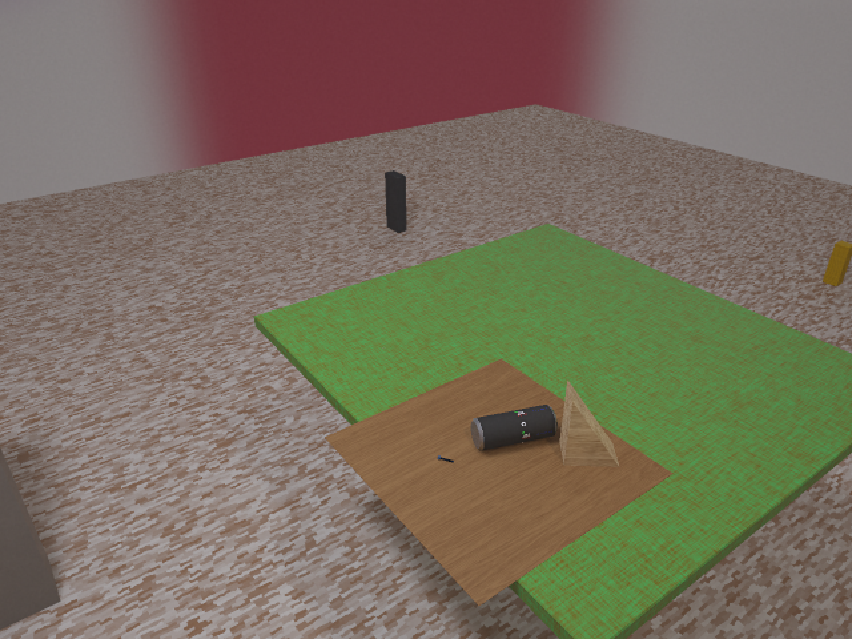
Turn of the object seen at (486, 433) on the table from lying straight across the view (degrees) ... 16
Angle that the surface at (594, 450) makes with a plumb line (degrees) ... 0
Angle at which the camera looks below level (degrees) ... 30
